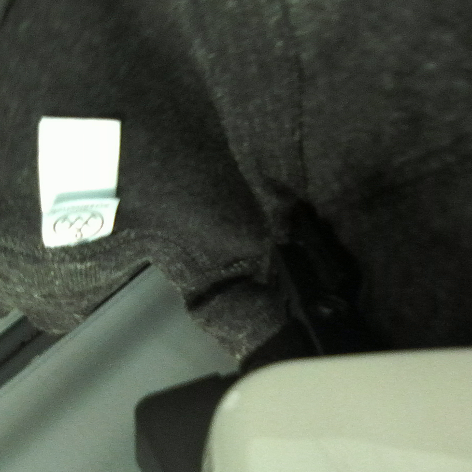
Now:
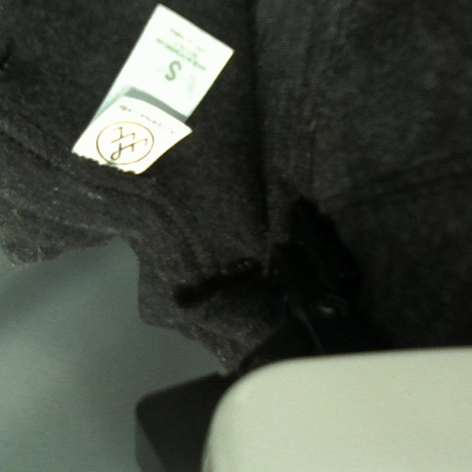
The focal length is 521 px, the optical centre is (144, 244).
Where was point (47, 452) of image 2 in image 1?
hidden
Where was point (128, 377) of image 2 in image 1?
hidden
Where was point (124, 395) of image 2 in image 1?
hidden
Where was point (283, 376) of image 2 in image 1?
on the gripper
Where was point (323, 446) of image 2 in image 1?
on the gripper
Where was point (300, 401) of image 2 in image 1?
on the gripper
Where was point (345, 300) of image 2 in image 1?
on the gripper
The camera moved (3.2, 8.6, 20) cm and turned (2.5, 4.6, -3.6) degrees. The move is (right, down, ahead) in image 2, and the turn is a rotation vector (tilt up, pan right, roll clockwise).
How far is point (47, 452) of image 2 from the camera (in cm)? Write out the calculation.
Same point in image 1: hidden, so can't triangulate
Depth ≈ 36.2 cm
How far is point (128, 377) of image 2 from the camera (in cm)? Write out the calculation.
Same point in image 1: hidden, so can't triangulate
Depth ≈ 39.9 cm
